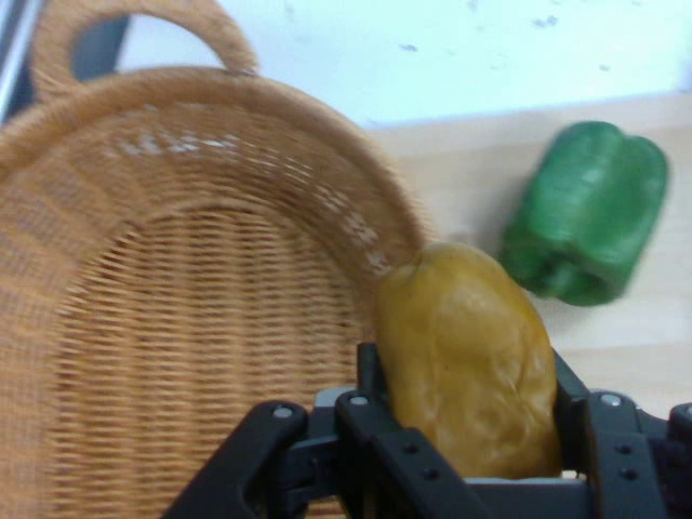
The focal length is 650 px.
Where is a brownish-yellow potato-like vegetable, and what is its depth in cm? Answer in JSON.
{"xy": [469, 362], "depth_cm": 14.7}
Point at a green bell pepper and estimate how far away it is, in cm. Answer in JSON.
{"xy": [589, 211], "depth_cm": 30.4}
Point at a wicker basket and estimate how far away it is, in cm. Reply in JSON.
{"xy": [173, 324], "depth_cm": 36.4}
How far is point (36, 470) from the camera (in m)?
0.338
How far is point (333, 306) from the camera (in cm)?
35.8
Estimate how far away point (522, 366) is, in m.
0.149
